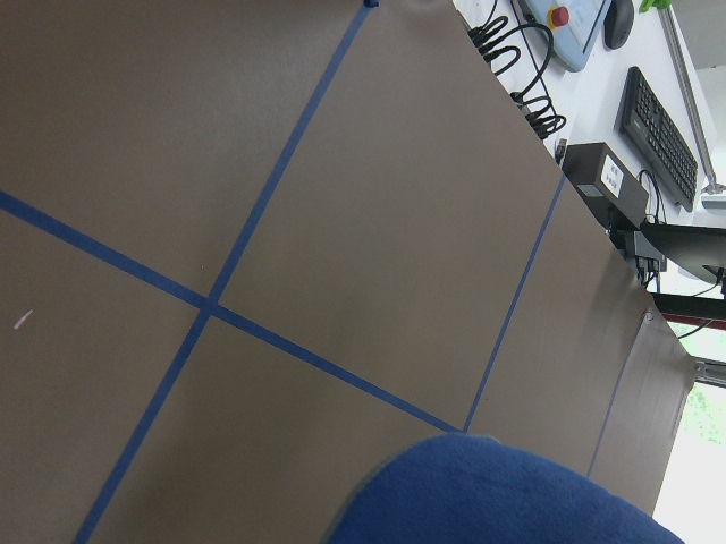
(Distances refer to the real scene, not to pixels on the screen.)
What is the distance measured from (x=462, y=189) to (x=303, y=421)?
31.7 centimetres

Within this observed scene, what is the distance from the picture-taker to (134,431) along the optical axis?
0.394 metres

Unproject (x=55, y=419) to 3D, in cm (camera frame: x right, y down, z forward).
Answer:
(-21.0, 9.9, 35.8)

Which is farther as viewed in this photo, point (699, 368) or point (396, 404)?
point (699, 368)

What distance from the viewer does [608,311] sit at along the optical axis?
91.3cm

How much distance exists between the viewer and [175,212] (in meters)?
0.398

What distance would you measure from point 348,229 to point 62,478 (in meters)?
0.306

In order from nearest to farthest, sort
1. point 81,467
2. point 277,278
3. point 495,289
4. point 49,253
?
point 49,253 → point 81,467 → point 277,278 → point 495,289

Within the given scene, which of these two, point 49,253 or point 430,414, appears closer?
point 49,253

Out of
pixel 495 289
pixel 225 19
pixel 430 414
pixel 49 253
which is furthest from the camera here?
pixel 495 289

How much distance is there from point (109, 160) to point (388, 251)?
0.279 m

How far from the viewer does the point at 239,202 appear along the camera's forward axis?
432 millimetres

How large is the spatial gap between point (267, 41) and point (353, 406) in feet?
1.147

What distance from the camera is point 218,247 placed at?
0.423m

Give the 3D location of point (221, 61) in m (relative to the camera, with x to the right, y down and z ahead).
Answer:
(-0.110, -0.166, 0.410)

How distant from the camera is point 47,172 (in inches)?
13.40

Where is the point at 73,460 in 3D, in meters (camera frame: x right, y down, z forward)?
(-0.203, 0.130, 0.368)

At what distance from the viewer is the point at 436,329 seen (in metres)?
0.612

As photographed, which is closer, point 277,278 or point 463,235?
point 277,278

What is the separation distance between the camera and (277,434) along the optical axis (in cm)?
47.9

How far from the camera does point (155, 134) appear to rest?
0.383 m

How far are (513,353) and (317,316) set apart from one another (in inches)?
13.58

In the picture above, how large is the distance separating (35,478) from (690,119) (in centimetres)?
156.3
